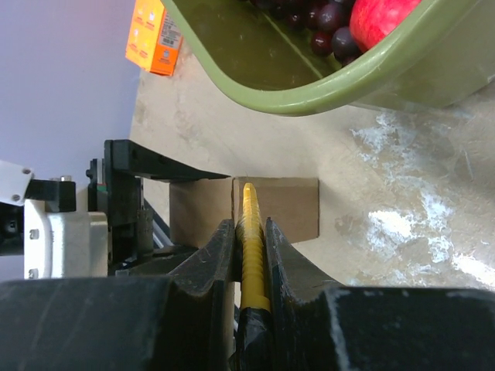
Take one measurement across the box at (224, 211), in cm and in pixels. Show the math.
Physical size: about 14.7 cm
Edges: (170, 214), (318, 207)
Size in pixels = sqrt((318 - 170)^2 + (214 - 207)^2) = 148 px
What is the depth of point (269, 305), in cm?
9.0
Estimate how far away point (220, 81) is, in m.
0.148
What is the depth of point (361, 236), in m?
0.277
